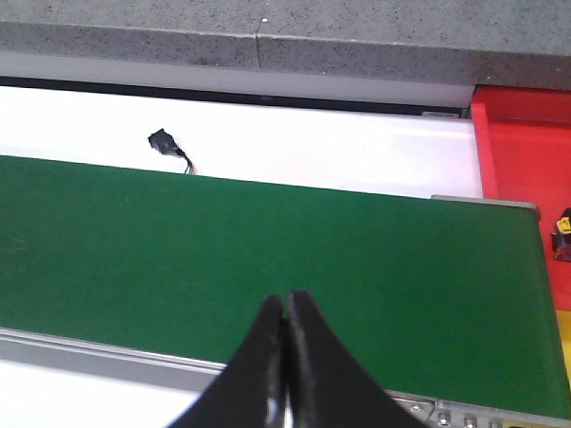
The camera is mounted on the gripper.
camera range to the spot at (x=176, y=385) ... 34 cm
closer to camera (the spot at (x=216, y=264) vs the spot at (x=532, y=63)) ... The spot at (x=216, y=264)
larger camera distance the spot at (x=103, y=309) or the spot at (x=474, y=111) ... The spot at (x=474, y=111)
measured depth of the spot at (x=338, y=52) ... 45 cm
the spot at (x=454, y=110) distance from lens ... 51 cm
